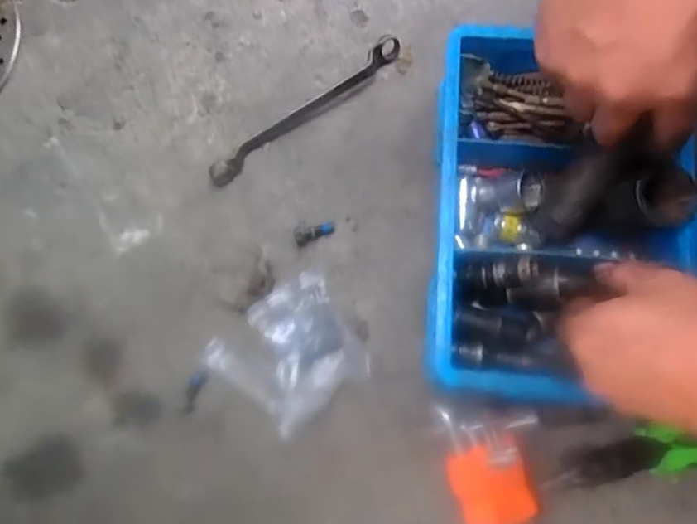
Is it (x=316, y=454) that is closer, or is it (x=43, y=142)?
(x=316, y=454)

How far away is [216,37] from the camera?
49.4 cm

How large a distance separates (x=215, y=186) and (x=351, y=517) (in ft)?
0.904

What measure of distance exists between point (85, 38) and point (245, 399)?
0.349 m

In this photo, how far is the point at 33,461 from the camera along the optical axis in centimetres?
41.4

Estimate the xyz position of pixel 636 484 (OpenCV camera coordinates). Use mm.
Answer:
(200, 155, 388)

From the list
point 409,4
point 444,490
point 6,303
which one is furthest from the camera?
point 409,4

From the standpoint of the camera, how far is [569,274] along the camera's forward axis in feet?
1.254

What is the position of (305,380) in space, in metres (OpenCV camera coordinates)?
(-0.031, 0.086, 0.407)

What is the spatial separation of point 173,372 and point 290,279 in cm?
11.4

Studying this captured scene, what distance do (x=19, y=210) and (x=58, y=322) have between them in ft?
0.325

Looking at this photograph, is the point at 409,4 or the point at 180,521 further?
the point at 409,4

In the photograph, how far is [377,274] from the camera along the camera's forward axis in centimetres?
43.9

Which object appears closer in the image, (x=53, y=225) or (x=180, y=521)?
(x=180, y=521)

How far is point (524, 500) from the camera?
367 millimetres

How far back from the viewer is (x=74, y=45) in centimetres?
49.4

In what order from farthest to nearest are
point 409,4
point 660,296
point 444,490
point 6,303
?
point 409,4 → point 6,303 → point 444,490 → point 660,296

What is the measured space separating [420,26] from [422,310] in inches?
10.05

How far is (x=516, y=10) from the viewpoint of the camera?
0.495 meters

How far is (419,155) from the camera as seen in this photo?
467 mm

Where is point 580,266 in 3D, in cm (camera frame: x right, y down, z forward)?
(15.8, 0.3, 37.9)

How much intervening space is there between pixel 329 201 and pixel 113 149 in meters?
0.188

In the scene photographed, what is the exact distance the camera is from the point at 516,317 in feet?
1.323
